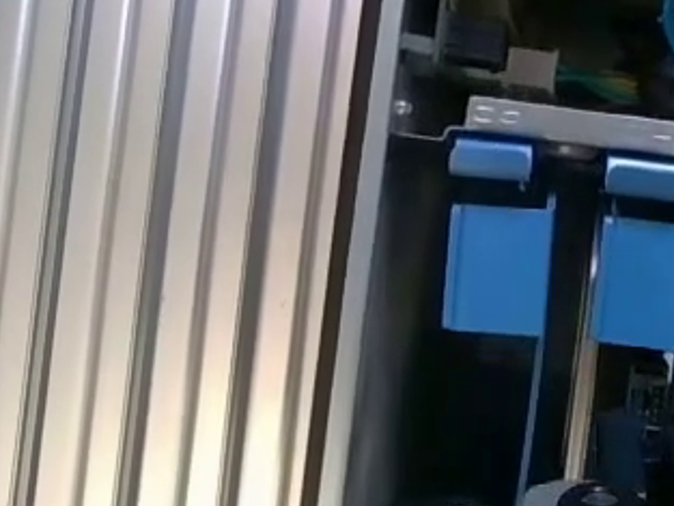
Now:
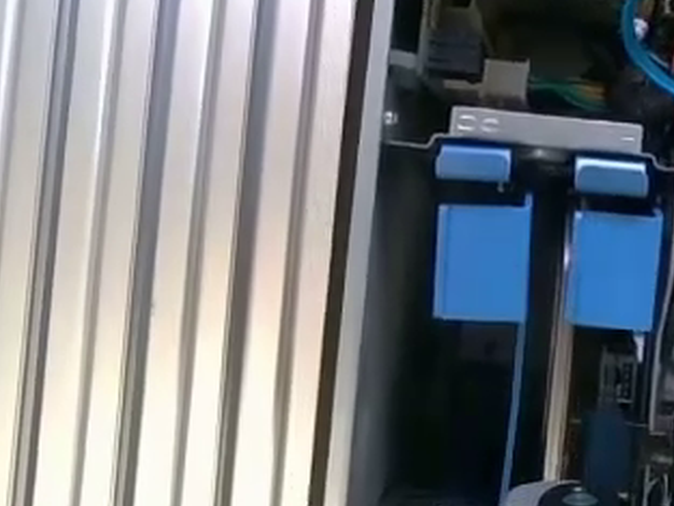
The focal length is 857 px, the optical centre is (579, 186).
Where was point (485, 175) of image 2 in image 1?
[504, 173]
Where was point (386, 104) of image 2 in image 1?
[397, 92]
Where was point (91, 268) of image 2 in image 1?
[99, 256]
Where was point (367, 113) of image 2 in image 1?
[374, 99]
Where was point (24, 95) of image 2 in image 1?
[37, 76]
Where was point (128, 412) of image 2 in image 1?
[132, 407]
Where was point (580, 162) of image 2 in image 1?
[611, 161]
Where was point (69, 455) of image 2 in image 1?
[72, 449]
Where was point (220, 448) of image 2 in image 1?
[226, 449]
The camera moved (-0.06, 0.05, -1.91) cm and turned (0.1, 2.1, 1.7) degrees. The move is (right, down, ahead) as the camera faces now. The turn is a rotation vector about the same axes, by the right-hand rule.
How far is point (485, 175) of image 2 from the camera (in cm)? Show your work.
In image 1: (504, 173)
Lens distortion: small
Without the rotation = (504, 173) rotated by (-0.1, -2.1, -1.7) degrees = (472, 177)
Parallax in x = 472 − 485 = -13 px
Pixels from centre = 472 − 579 = -107 px
Depth = (focal length × move right − pixels from centre × move ahead) / parallax = (857 × (-0.06) − (-107) × (-1.91)) / (-13) = (-51.42 − 204.37) / (-13) = -255.79 / (-13) = 19.7 cm
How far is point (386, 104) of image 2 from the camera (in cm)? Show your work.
In image 1: (397, 92)
Lens distortion: small
Without the rotation = (397, 92) rotated by (-0.1, -2.1, -1.7) degrees = (361, 99)
Parallax in x = 361 − 386 = -25 px
Pixels from centre = 361 − 579 = -218 px
Depth = (focal length × move right − pixels from centre × move ahead) / parallax = (857 × (-0.06) − (-218) × (-1.91)) / (-25) = (-51.42 − 416.38) / (-25) = -467.8 / (-25) = 18.7 cm
